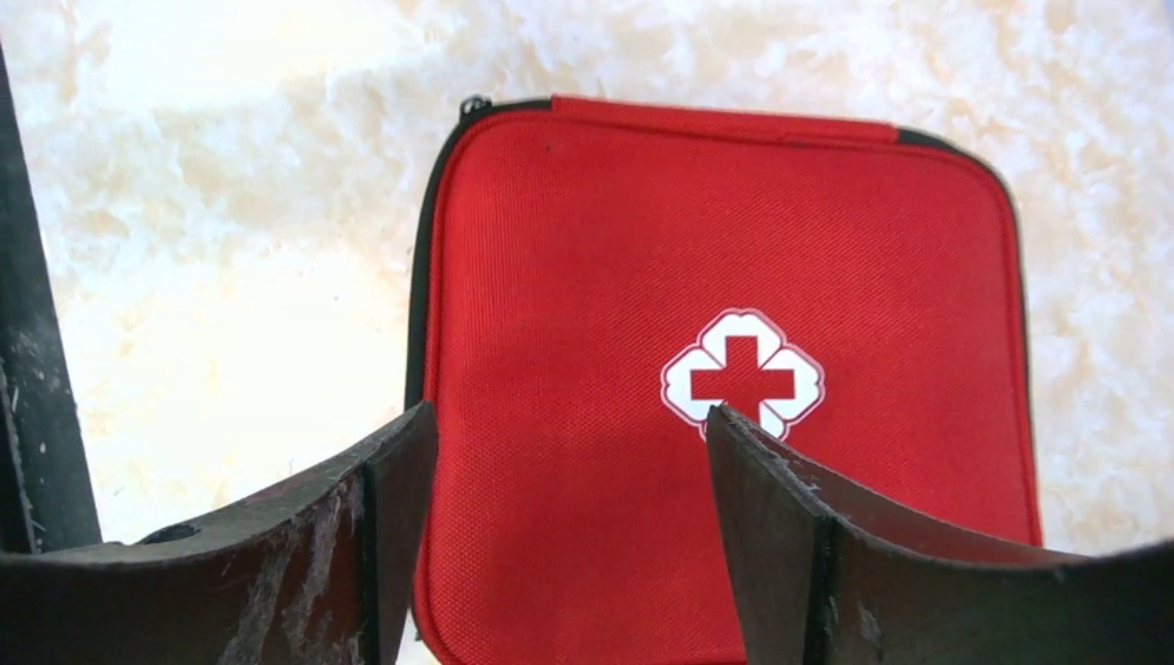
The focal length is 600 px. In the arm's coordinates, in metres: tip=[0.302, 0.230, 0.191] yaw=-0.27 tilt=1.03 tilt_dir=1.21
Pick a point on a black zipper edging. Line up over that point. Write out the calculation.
Black zipper edging: at (478, 110)
Going straight down, the gripper lands at: (544, 422)
Error right in the image: about -0.028 m
Error up in the image: about 0.125 m
Image right, in the arm's axes = (cos(yaw), sin(yaw)) = (cos(-0.27), sin(-0.27)) = (0.964, -0.267)
Image up, in the arm's axes = (-sin(yaw), cos(yaw)) = (0.267, 0.964)
Move = error right * image right + error up * image up = -0.028 * (0.964, -0.267) + 0.125 * (0.267, 0.964) = (0.006, 0.128) m
Goal = tip + move = (0.302, 0.230) + (0.006, 0.128) = (0.308, 0.358) m
Length of the move = sqrt(0.006^2 + 0.128^2) = 0.128 m
Already lined up (within 0.02 m)? 0.128 >= 0.02, so no
